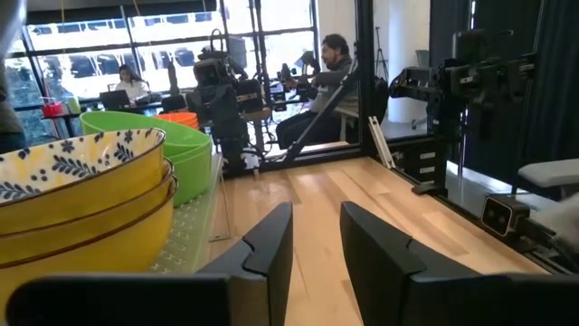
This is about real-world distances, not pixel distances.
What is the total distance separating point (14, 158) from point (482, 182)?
291.1 cm

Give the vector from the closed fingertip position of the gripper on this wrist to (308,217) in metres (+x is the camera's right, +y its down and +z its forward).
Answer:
(0.019, 0.072, 0.406)

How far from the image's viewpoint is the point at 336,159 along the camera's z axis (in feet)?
2.610

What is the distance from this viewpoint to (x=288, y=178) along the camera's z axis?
703 mm

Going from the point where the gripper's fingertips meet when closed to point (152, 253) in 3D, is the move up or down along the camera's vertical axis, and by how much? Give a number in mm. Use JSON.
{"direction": "down", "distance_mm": 30}

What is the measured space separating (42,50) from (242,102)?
5018mm

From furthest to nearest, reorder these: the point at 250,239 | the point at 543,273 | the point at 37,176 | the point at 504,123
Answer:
the point at 504,123
the point at 543,273
the point at 37,176
the point at 250,239

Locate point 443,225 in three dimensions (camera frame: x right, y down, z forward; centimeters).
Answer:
(23.3, 9.0, 44.6)

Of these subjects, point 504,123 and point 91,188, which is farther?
point 504,123

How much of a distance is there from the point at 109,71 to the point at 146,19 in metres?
0.893

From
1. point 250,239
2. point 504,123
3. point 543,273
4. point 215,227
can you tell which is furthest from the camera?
point 504,123

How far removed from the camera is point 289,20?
3875 millimetres

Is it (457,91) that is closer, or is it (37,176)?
(37,176)

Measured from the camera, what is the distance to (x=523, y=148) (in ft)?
6.743

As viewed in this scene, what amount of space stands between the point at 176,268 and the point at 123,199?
0.072 meters

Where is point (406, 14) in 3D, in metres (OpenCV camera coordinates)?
(1.379, -1.808, 3.476)

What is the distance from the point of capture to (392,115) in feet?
13.027

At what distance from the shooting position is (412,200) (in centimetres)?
53.4

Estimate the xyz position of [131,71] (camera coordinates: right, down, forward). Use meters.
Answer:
(-2.274, -1.352, 4.137)

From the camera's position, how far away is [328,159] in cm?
79.1

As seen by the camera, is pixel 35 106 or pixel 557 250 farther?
pixel 35 106

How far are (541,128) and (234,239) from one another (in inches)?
89.90

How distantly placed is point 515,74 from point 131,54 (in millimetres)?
4658

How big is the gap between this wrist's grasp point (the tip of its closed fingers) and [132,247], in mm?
99

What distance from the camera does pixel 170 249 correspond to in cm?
21.4

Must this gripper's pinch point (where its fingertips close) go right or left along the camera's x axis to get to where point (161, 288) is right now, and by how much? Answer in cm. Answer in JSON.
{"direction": "left", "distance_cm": 2.6}

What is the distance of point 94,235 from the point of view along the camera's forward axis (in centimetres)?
12.9
